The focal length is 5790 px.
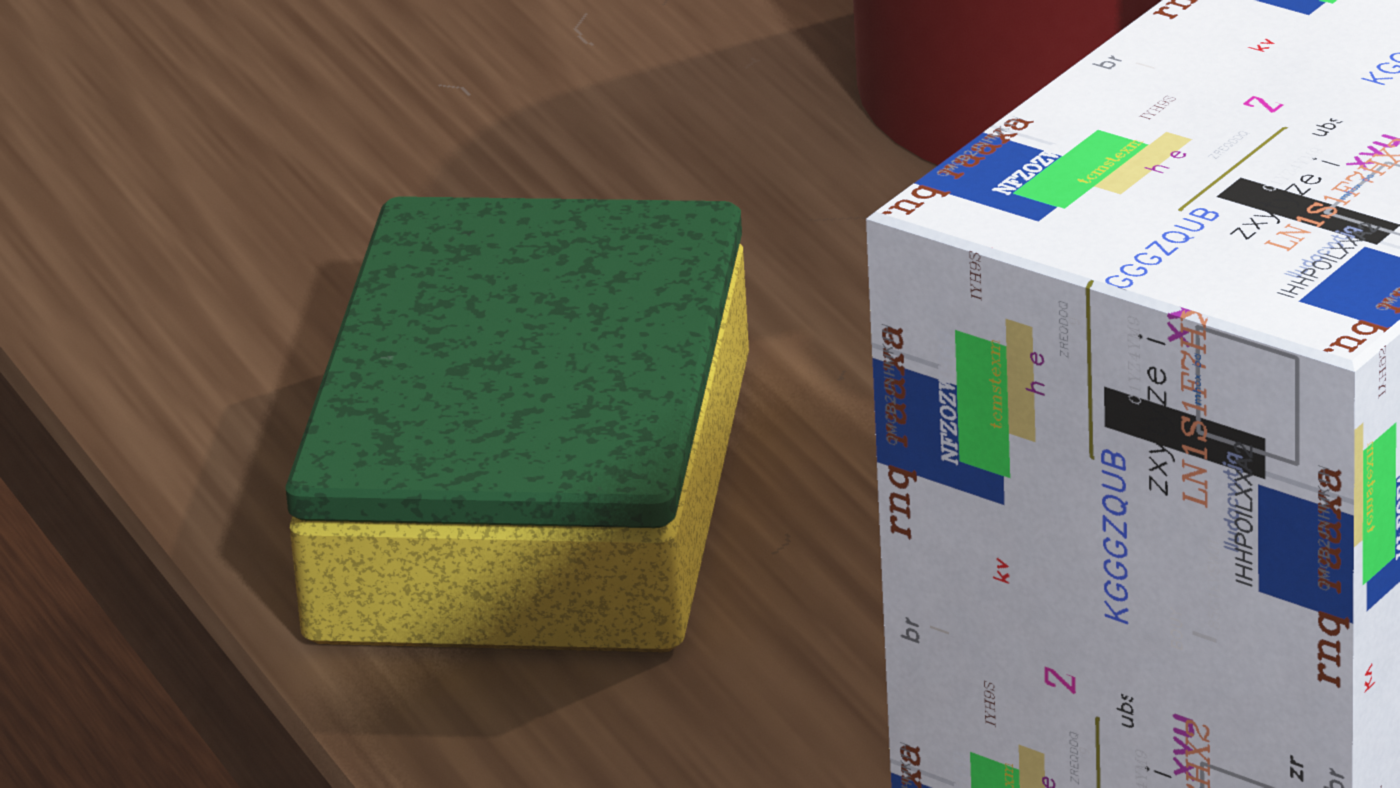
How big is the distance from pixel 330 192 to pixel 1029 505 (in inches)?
14.72

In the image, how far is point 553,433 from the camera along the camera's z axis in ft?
2.91

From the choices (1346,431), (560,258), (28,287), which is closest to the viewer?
(1346,431)

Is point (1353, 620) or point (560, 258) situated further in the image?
point (560, 258)

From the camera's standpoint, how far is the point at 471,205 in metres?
0.95

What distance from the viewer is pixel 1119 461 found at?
649mm

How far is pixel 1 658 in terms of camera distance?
81.05 inches

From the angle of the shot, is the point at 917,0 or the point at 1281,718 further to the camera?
the point at 917,0

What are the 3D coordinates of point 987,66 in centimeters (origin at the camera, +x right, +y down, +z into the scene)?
(4.9, -5.6, 99.5)

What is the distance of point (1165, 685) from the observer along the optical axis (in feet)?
2.17

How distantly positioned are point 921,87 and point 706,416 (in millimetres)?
121

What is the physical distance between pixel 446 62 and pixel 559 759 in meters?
0.23

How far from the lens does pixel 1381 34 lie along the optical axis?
68.6cm

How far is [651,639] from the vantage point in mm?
884

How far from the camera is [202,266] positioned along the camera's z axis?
1.00 m

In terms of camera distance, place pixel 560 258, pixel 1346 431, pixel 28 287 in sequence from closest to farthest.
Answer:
pixel 1346 431, pixel 560 258, pixel 28 287

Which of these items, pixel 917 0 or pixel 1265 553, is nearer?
pixel 1265 553

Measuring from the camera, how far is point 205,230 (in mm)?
1008

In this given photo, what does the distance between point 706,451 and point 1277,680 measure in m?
0.27

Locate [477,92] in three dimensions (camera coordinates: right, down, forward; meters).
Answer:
(-0.040, -0.055, 1.047)

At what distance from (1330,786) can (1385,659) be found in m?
0.02

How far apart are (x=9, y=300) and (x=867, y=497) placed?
16.4 cm

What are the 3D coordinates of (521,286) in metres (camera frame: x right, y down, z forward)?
(-0.029, -0.017, 0.927)
